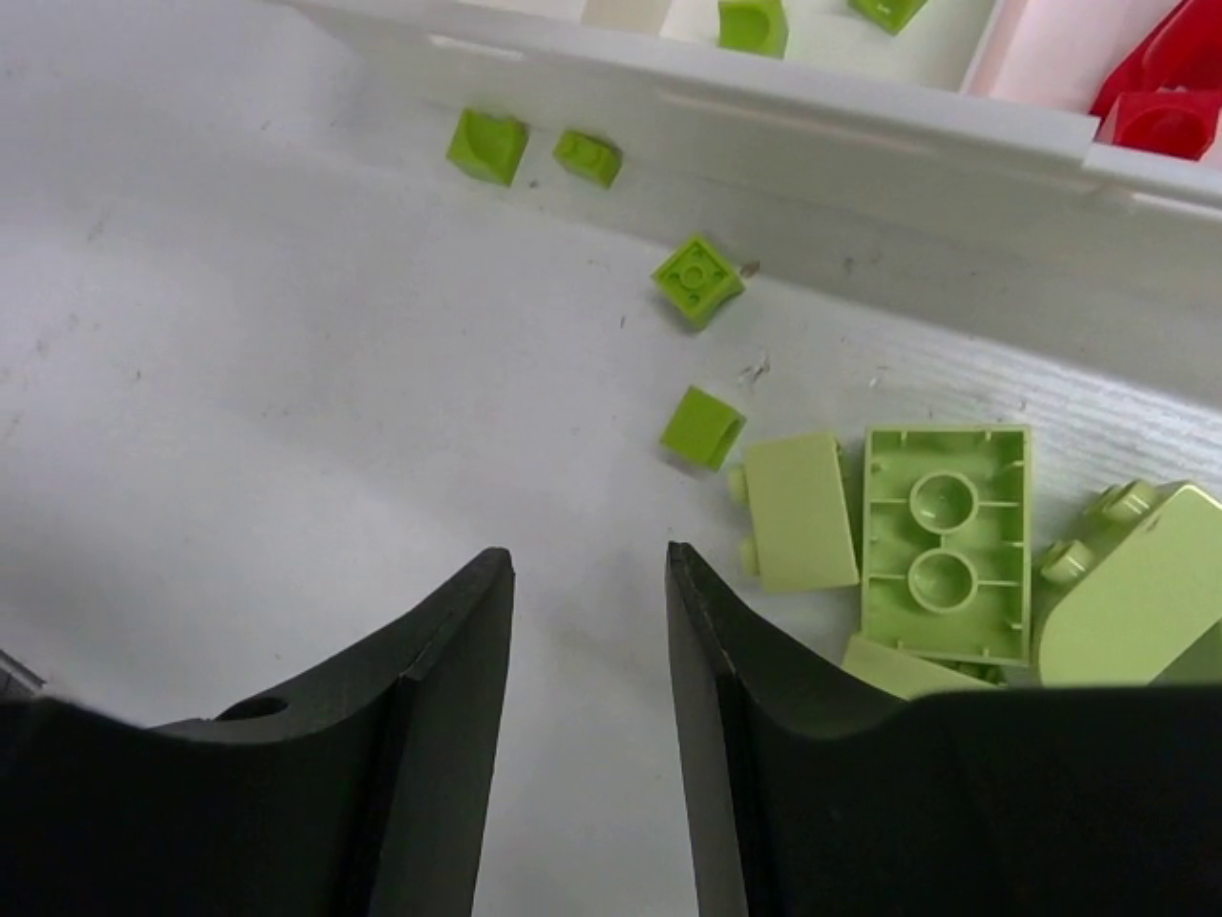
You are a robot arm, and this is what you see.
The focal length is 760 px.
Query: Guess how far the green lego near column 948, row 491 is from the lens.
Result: About 15.4 cm.
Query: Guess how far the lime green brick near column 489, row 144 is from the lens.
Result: About 21.4 cm.
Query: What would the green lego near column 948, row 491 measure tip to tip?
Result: About 4.6 cm.
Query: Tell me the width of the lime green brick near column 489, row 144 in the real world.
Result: About 1.9 cm.
